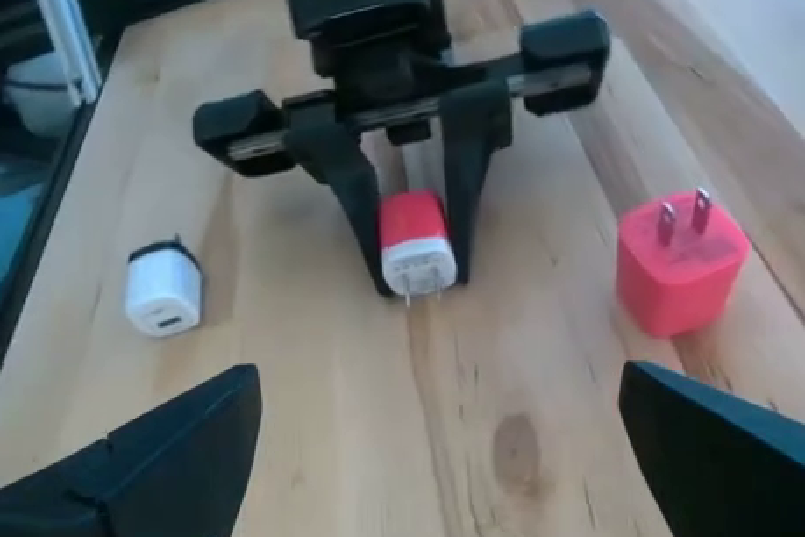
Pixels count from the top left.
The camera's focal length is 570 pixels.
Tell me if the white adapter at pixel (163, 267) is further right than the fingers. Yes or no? No.
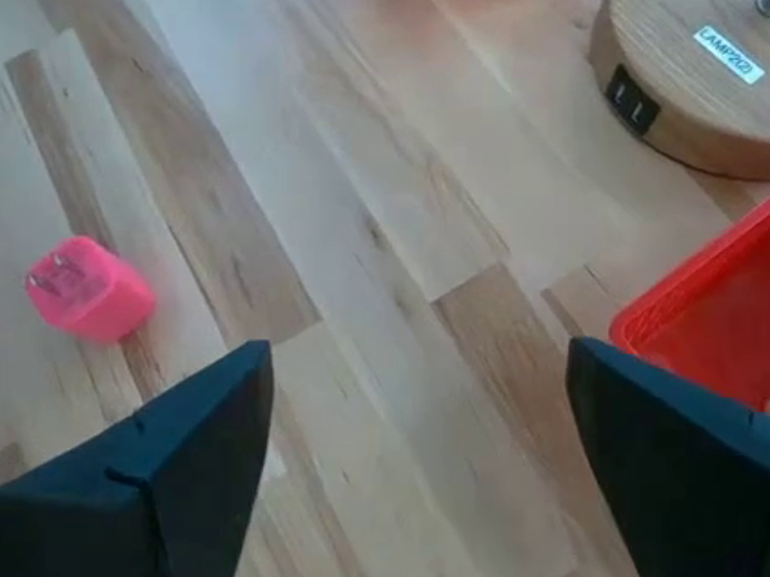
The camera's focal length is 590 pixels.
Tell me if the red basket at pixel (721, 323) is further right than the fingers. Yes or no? Yes.
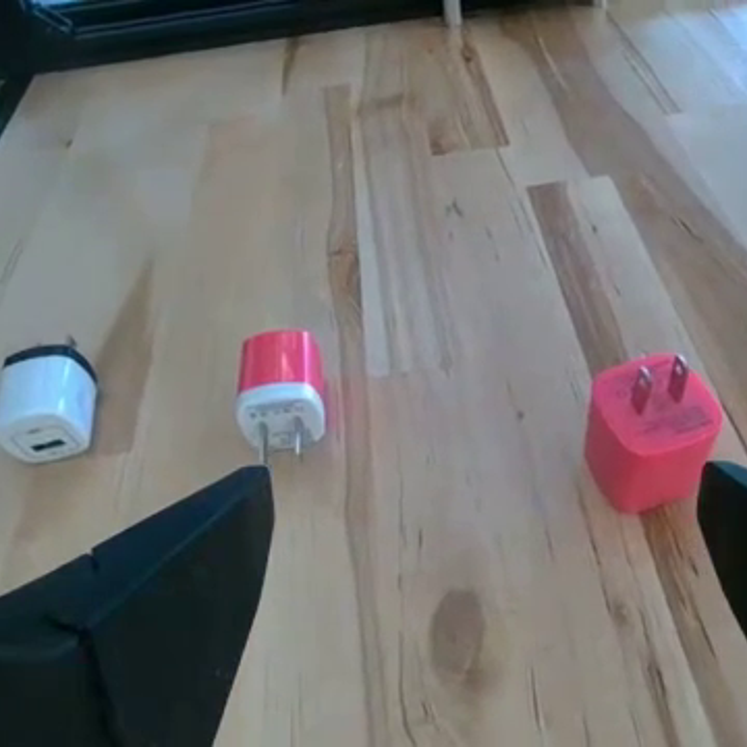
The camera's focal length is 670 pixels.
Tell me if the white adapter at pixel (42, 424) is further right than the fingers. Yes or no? No.
